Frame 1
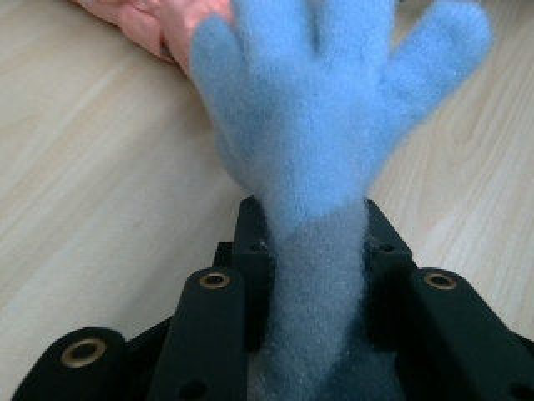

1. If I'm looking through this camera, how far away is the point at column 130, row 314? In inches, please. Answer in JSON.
{"estimate_in": 5.2}
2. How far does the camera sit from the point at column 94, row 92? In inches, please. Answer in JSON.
{"estimate_in": 6.4}
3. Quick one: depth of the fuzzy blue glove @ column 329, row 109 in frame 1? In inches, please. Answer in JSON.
{"estimate_in": 3.4}
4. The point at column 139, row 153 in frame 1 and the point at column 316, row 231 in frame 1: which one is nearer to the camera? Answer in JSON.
{"estimate": "point at column 316, row 231 in frame 1"}
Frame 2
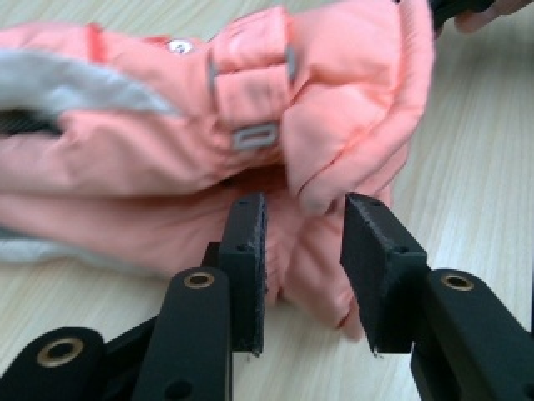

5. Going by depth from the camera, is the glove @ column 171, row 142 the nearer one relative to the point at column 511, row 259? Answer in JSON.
{"estimate": true}
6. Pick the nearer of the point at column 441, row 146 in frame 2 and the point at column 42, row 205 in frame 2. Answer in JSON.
{"estimate": "point at column 42, row 205 in frame 2"}
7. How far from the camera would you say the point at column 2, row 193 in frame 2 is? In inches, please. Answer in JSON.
{"estimate_in": 5.4}
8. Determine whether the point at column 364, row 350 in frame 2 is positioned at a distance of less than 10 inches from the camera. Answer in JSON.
{"estimate": true}
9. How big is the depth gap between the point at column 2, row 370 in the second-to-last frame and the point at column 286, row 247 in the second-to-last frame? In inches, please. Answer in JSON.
{"estimate_in": 1.5}
